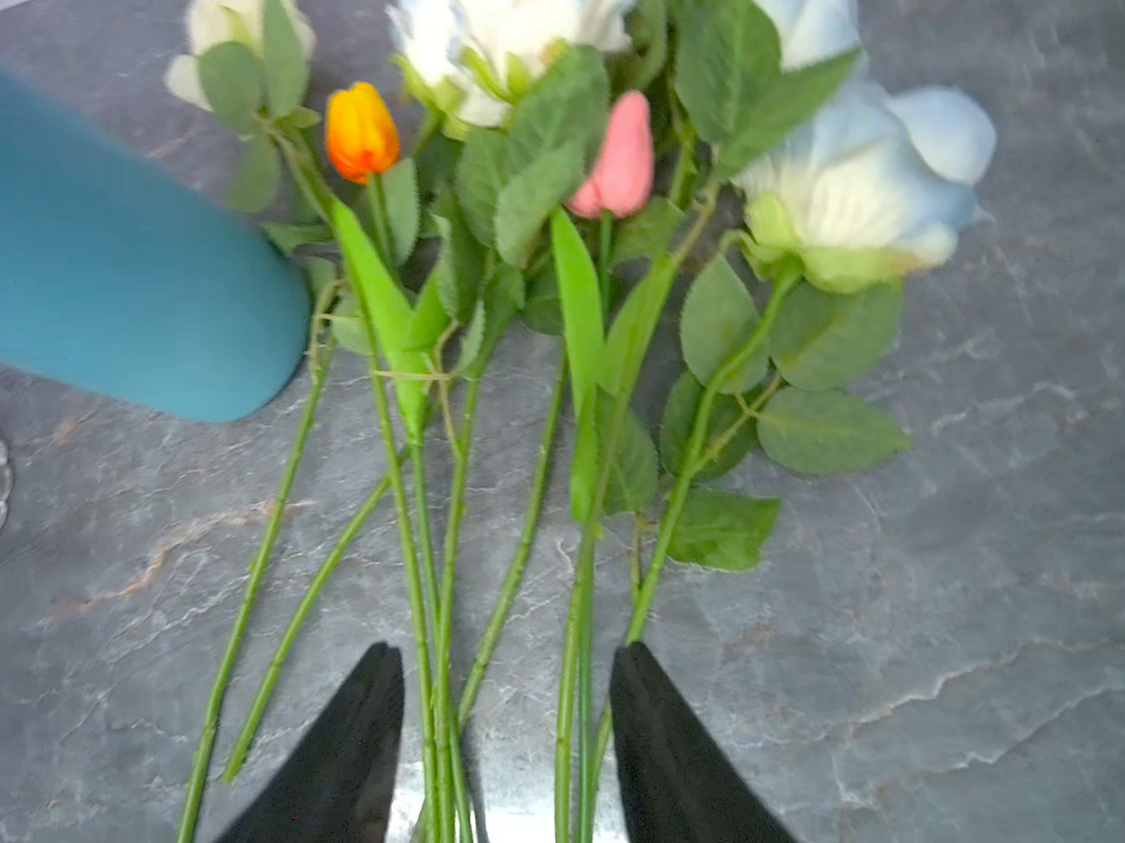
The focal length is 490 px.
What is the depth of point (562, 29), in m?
0.18
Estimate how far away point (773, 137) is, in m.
0.17
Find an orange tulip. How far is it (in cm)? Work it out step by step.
Position in the image: (361, 132)
Opposite edges: (327, 148), (391, 118)
Apparent size = √((391 − 327)² + (148 − 118)²) = 71 px
Real size ≈ 3.4 cm
Depth = focal length × real size / apparent size = 490 × 3.4 / 71 = 23.5 cm
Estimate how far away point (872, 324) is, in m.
0.20
